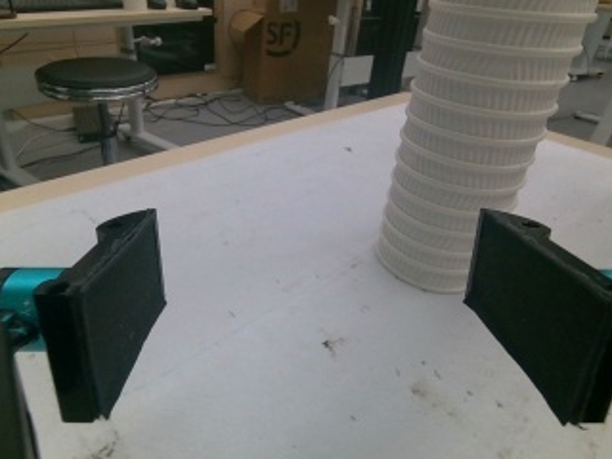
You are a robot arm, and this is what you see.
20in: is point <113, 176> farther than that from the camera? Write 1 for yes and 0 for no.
0
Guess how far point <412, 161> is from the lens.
Roughly 25.3cm from the viewpoint.
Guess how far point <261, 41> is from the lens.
It's roughly 244.9cm from the lens.
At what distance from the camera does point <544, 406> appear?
Maybe 21.2cm.
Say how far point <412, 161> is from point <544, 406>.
Approximately 14.5cm.
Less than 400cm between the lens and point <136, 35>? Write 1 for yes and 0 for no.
1
